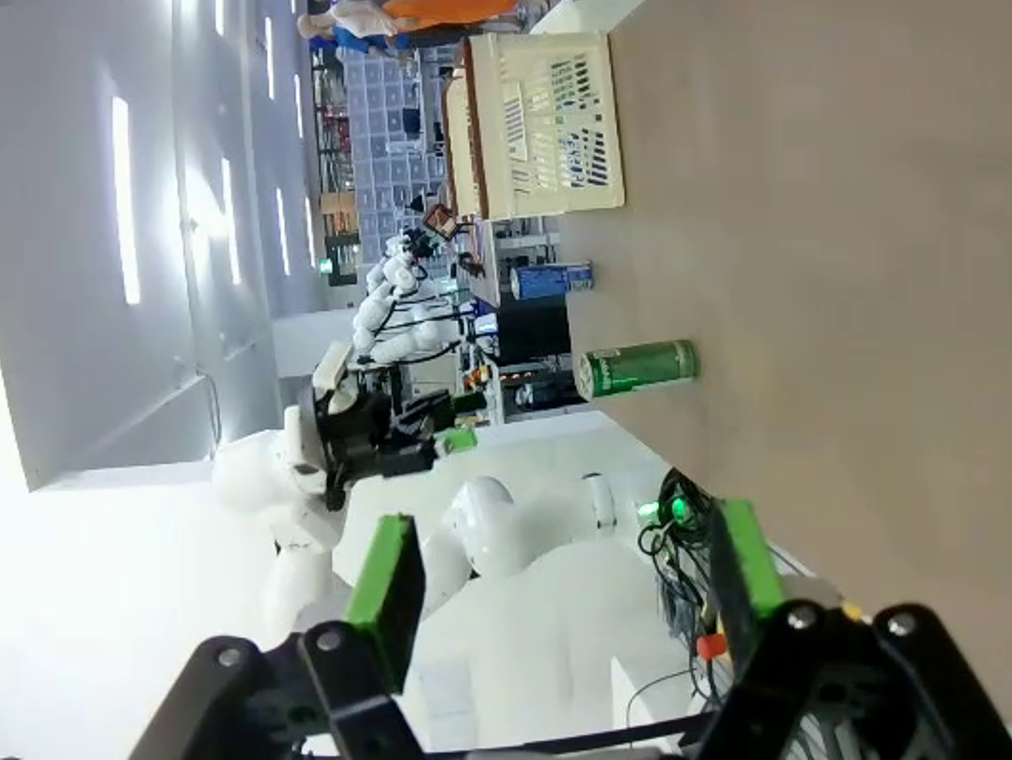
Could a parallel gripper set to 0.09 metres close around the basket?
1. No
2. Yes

1

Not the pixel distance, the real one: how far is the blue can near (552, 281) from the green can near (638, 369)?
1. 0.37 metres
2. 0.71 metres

1

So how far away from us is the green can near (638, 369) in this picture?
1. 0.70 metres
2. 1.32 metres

1

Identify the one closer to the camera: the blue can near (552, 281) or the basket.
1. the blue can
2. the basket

2

